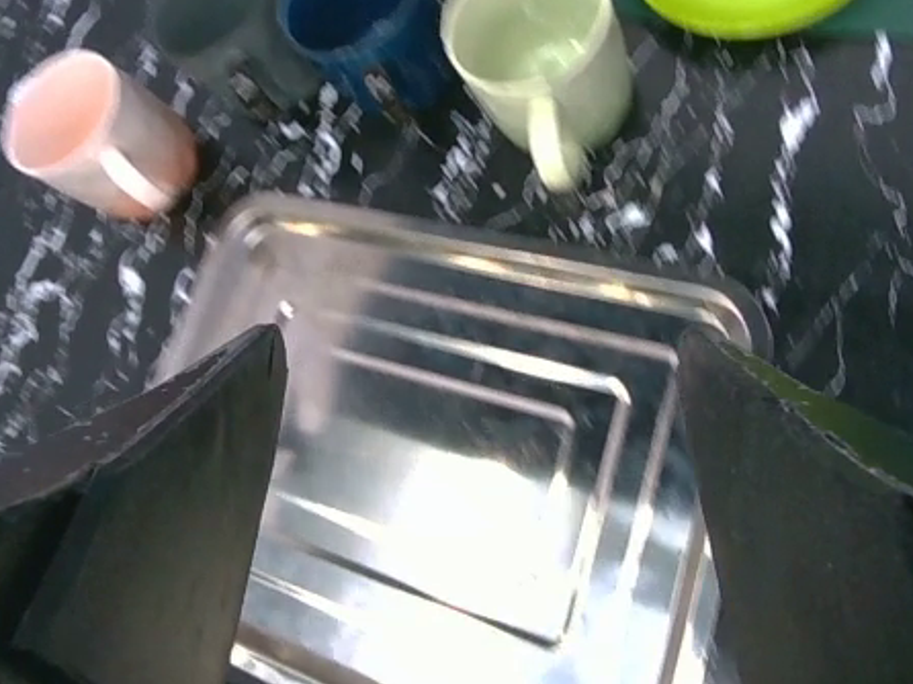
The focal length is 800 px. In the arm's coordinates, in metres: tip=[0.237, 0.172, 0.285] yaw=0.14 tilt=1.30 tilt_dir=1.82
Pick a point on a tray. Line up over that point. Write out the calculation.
Tray: at (484, 551)
Spot straight below the gripper: (684, 492)
Error right in the image ≈ -0.101 m
Error up in the image ≈ -0.025 m
Image right, in the arm's axes = (cos(yaw), sin(yaw)) = (cos(0.14), sin(0.14)) = (0.990, 0.140)
Image up, in the arm's axes = (-sin(yaw), cos(yaw)) = (-0.140, 0.990)
Move = error right × image right + error up × image up = -0.101 × (0.990, 0.140) + (-0.025) × (-0.140, 0.990) = (-0.096, -0.039) m
Goal = tip + move = (0.237, 0.172) + (-0.096, -0.039) = (0.141, 0.133) m
Length of the move = √((-0.096)² + (-0.039)²) = 0.104 m
Lined up before the move (within 0.02 m)? 0.104 ≥ 0.02, so no
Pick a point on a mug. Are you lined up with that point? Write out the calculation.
Mug: at (529, 23)
Spot straight below the gripper: (684, 492)
Error right in the image ≈ -0.052 m
Error up in the image ≈ 0.247 m
Image right, in the arm's axes = (cos(yaw), sin(yaw)) = (cos(0.14), sin(0.14)) = (0.990, 0.140)
Image up, in the arm's axes = (-sin(yaw), cos(yaw)) = (-0.140, 0.990)
Move = error right × image right + error up × image up = -0.052 × (0.990, 0.140) + 0.247 × (-0.140, 0.990) = (-0.086, 0.237) m
Goal = tip + move = (0.237, 0.172) + (-0.086, 0.237) = (0.151, 0.409) m
Length of the move = √((-0.086)² + 0.237²) = 0.252 m
Lined up (within 0.02 m)? 0.252 ≥ 0.02, so no
